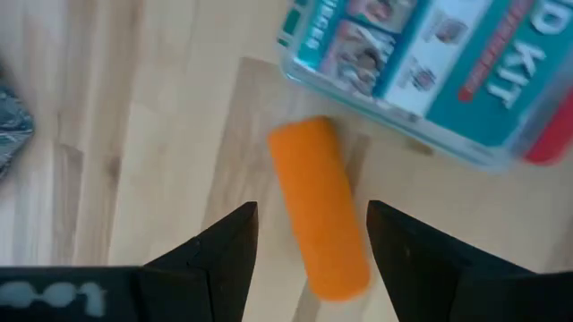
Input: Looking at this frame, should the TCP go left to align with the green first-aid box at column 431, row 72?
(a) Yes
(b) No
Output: b
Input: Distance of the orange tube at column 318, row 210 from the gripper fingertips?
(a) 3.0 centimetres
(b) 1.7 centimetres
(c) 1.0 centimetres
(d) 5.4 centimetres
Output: d
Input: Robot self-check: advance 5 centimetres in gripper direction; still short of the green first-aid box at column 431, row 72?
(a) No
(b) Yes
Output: a
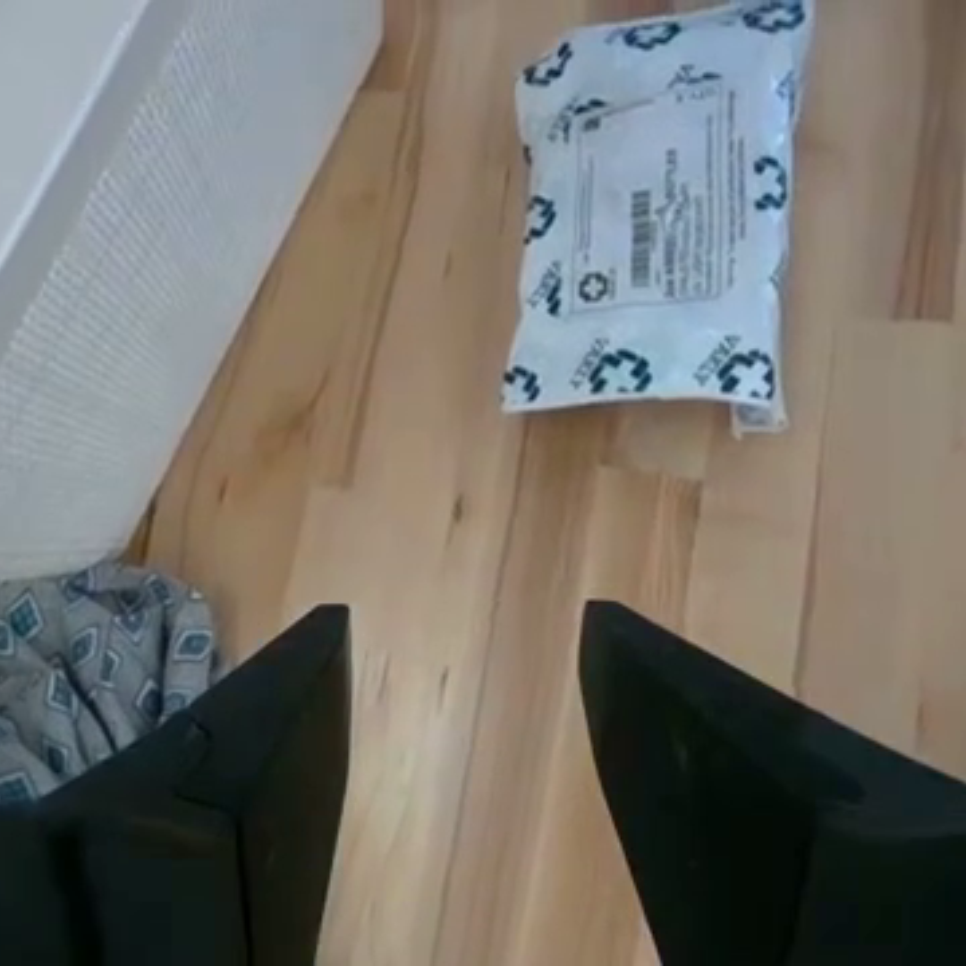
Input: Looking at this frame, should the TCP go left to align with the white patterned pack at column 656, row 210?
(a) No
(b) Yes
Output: a
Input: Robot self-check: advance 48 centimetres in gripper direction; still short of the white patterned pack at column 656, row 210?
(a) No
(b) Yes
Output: a
